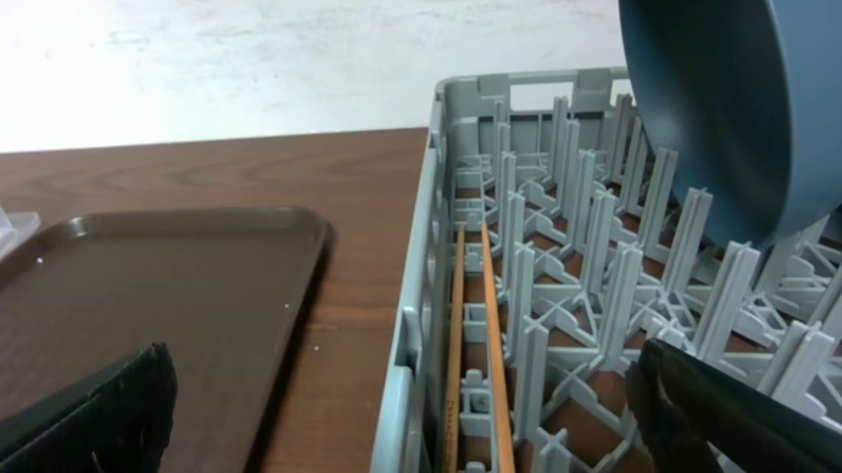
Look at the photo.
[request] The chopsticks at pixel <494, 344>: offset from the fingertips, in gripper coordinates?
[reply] 2.3 inches to the right / 4.5 inches down / 5.8 inches forward.
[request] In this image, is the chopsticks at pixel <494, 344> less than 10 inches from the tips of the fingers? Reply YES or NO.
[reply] YES.
